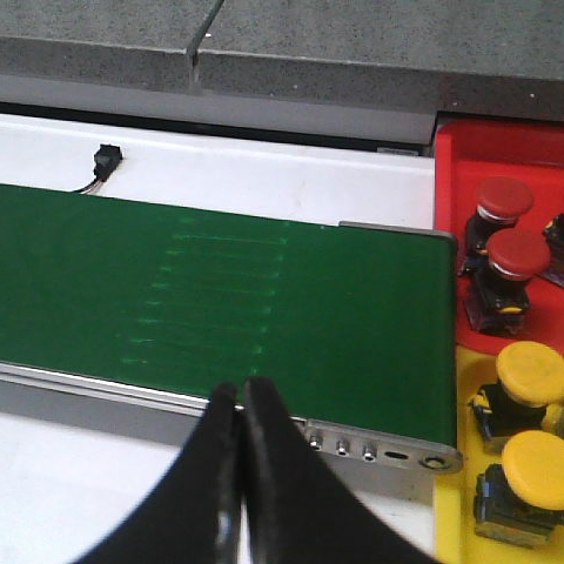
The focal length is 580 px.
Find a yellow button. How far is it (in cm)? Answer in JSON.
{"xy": [544, 470], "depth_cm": 27.7}
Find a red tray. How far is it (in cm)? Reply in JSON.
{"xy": [550, 158], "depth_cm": 52.0}
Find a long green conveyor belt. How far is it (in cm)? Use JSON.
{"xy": [172, 299], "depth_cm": 37.0}
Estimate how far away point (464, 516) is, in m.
0.334
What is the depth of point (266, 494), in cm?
7.6
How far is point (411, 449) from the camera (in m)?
0.298
